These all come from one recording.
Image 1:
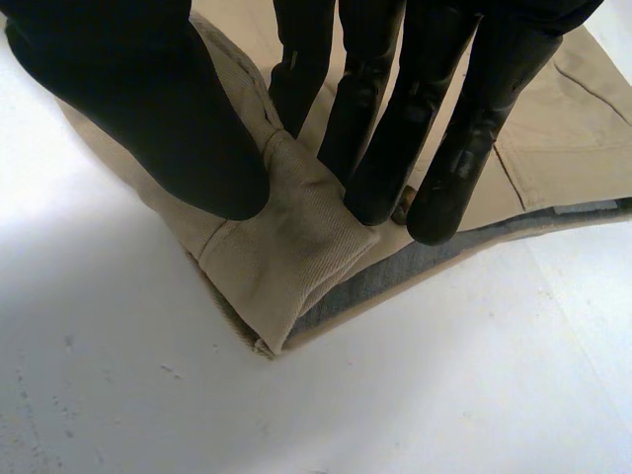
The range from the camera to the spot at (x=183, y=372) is 13 cm.
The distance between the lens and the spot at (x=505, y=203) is 22 cm.
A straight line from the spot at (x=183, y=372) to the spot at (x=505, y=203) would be 19 cm long.
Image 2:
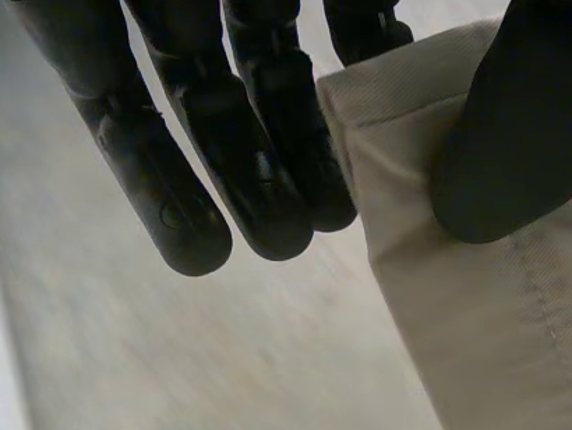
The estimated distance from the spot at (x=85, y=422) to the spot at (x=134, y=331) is 12 cm.
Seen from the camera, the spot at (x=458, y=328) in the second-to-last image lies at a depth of 18 cm.
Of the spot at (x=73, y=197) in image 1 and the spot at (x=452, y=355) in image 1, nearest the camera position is the spot at (x=73, y=197) in image 1.
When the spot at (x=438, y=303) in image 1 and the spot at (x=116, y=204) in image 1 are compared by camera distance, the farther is the spot at (x=438, y=303) in image 1.
